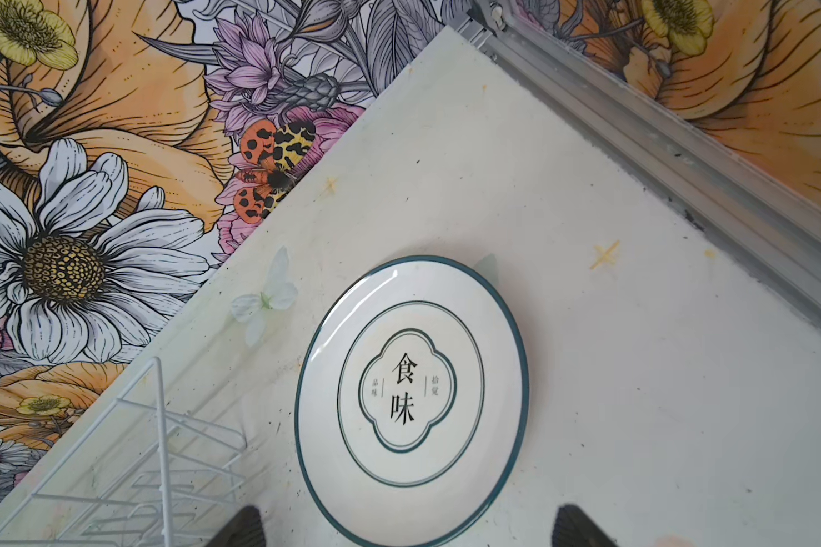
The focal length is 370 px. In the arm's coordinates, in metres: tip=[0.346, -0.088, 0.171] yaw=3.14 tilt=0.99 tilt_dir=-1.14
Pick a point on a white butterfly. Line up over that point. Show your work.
White butterfly: pixel (266, 298)
Going straight down, the gripper lands at: (550, 498)
Offset right in the picture ≈ -0.289 m
Offset up in the picture ≈ 0.194 m
Picture right, in the arm's axes = (cos(yaw), sin(yaw)) = (cos(3.14), sin(3.14)) = (-1.000, 0.002)
Picture up, in the arm's axes = (-sin(yaw), cos(yaw)) = (-0.002, -1.000)
Move = offset right × picture right + offset up × picture up = -0.289 × (-1.000, 0.002) + 0.194 × (-0.002, -1.000) = (0.289, -0.195) m
Goal = tip + move = (0.346, -0.088) + (0.289, -0.195) = (0.635, -0.283) m
Length of the move = √(0.289² + (-0.195)²) = 0.349 m
Already lined up (within 0.02 m)? 0.349 ≥ 0.02, so no
